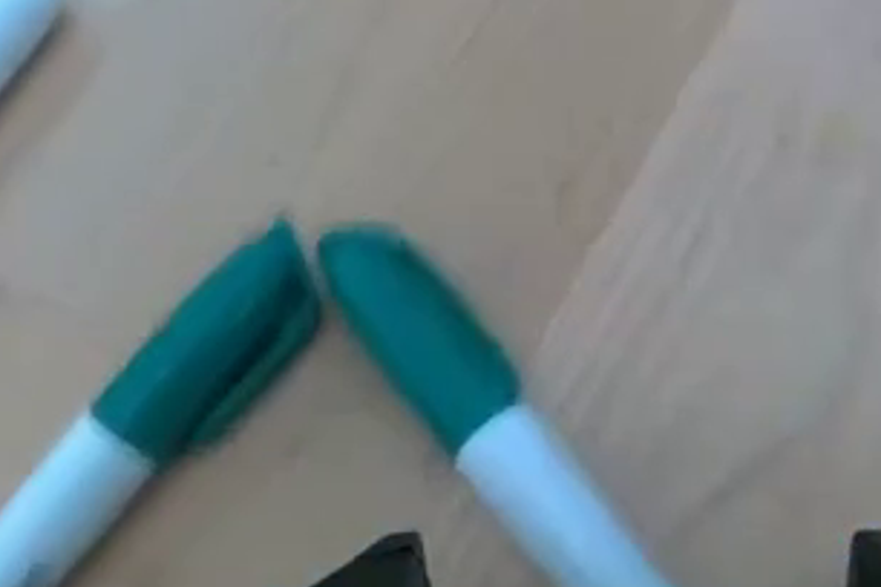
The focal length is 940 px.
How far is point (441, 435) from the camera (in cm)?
12.6
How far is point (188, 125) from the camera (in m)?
0.16
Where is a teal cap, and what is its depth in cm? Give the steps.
Location: (234, 335)
Edge pixels: (132, 444), (304, 258)
Apparent size = √((304 - 132)² + (444 - 258)²) = 253 px
Physical size ≈ 3.6 cm
Depth = focal length · physical size / apparent size = 940 · 3.6 / 253 = 13.4 cm
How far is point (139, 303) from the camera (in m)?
0.15
